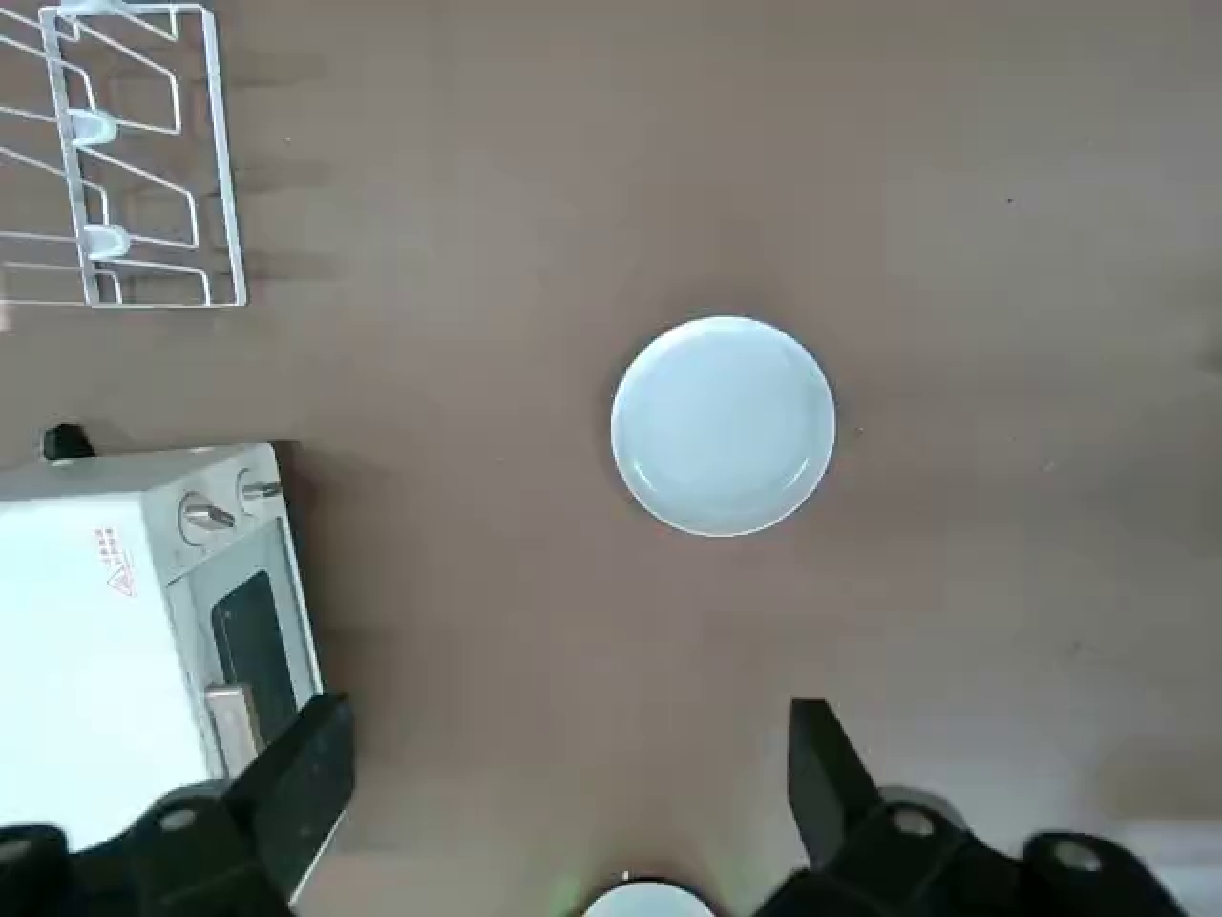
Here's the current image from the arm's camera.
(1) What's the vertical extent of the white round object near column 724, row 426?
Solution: about 1.6 cm
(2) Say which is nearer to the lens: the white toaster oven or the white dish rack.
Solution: the white toaster oven
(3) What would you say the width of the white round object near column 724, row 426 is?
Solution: about 18.3 cm
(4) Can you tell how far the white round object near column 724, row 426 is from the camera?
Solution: about 62.4 cm
